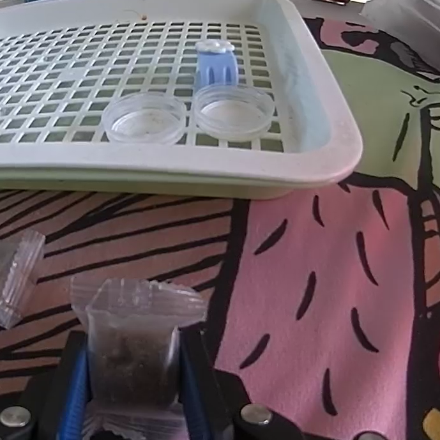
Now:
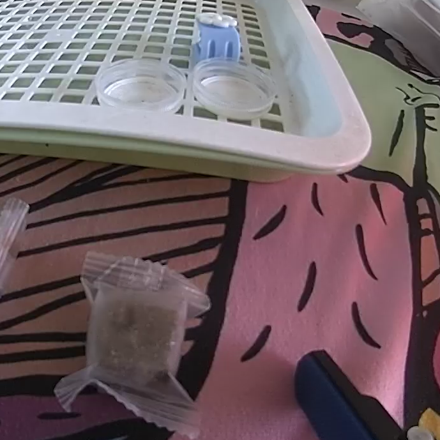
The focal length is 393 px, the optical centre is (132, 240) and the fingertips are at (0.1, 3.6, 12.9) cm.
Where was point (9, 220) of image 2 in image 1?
[27, 251]
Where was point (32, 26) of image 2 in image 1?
[47, 66]
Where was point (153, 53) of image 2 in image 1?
[159, 85]
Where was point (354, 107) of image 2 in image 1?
[346, 117]
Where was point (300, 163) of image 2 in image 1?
[288, 178]
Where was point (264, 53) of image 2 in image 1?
[265, 73]
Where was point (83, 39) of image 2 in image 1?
[95, 76]
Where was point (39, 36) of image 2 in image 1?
[54, 76]
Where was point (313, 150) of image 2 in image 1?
[299, 164]
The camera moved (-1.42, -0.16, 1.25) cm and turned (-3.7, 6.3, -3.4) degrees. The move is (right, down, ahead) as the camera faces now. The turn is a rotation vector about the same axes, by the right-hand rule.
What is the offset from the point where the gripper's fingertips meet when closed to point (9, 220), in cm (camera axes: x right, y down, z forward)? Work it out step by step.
In image 1: (27, 251)
Lens distortion: small
Without the rotation = (27, 251) rotated by (3.7, -6.3, 3.4) degrees = (-21, 218)
Shift in x = -21 - 9 = -30 px
Pixels from centre = -21 - 132 = -153 px
Depth = (focal length * move right - pixels from centre * move ahead) / shift = (393 * (-1.42) - (-153) * 1.25) / (-30) = (-558.06 - (-191.25)) / (-30) = -366.81 / (-30) = 12.2 cm
Right of the camera ≈ -4.0 cm
Down from the camera ≈ -0.6 cm
Offset = (right, down, depth) - fingertips = (-4.0, -0.6, 12.2) - (0.1, 3.6, 12.9) = (-4.1, -4.2, -0.7) cm
Would the fingertips close on that exact spot? no
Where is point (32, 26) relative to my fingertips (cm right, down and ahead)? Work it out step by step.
In image 1: (47, 66)
Lens distortion: too large to triangulate
Depth by eye ≈ 23.9 cm
Right of the camera ≈ -7.0 cm
Down from the camera ≈ -15.0 cm
Offset = (right, down, depth) - fingertips = (-7.0, -15.0, 23.9) - (0.1, 3.6, 12.9) = (-7.1, -18.6, 11.0) cm
Would the fingertips close on that exact spot? no
